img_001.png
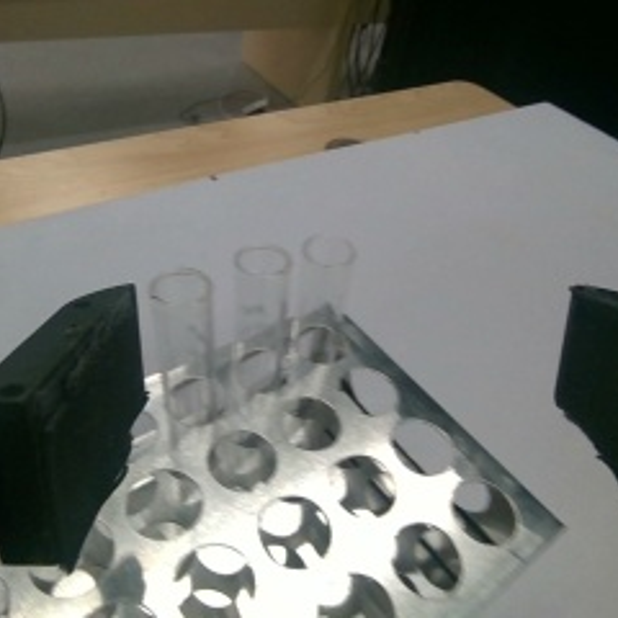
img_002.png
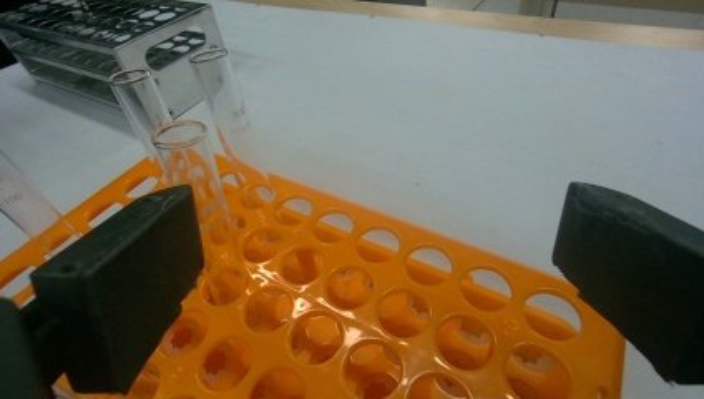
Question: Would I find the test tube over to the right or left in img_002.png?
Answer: Left.

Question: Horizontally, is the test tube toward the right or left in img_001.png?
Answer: Left.

